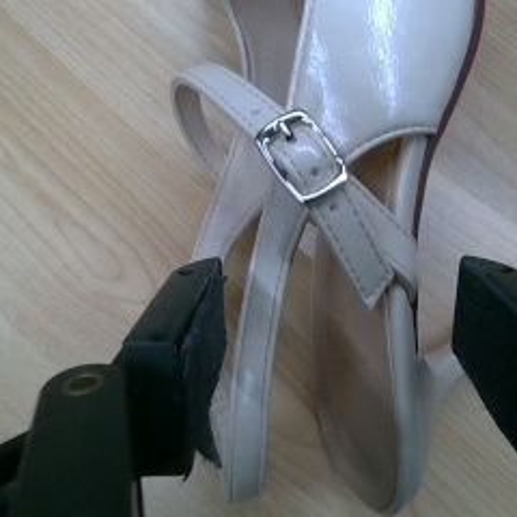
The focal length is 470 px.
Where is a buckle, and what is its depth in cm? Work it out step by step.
Location: (296, 117)
Edge pixels: (276, 118), (326, 193)
Size in pixels = √((326 − 276)² + (193 − 118)²) = 90 px
Physical size ≈ 1.8 cm
Depth = focal length × physical size / size in pixels = 470 × 1.8 / 90 = 9.4 cm
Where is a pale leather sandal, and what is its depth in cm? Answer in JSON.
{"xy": [360, 61], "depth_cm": 10.4}
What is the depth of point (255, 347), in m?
0.110
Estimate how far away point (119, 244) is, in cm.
15.9
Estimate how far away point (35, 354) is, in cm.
15.3
